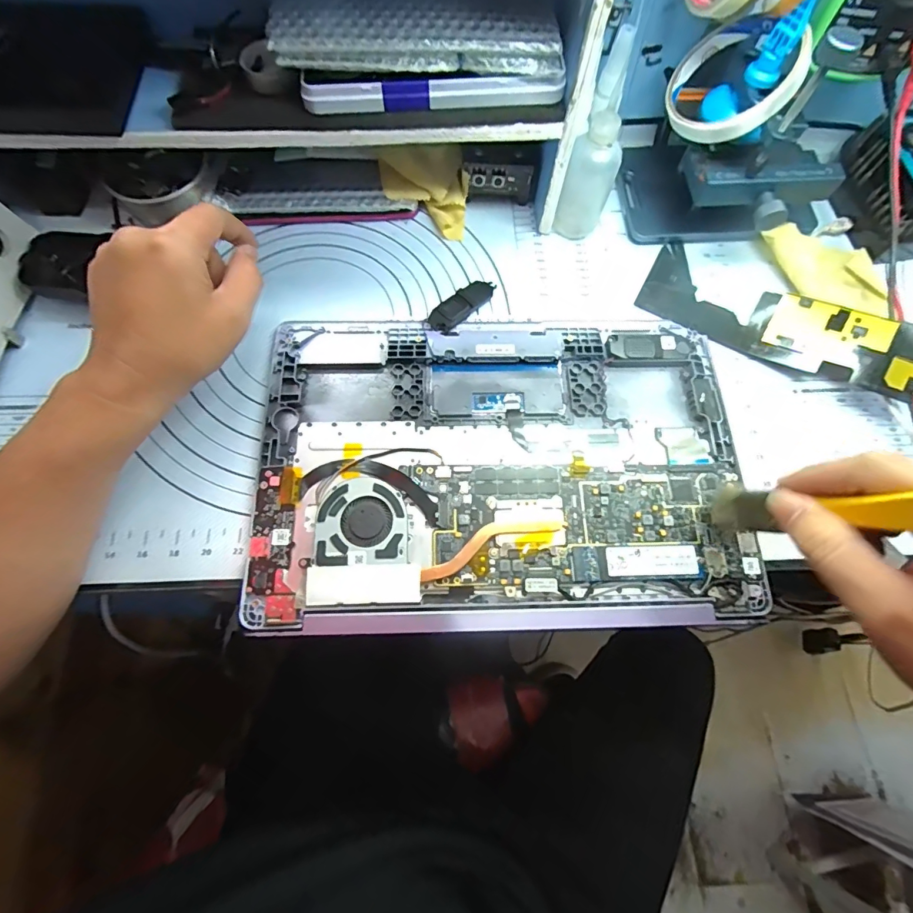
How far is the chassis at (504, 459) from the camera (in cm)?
32.0
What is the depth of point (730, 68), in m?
0.308
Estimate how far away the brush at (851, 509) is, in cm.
21.1
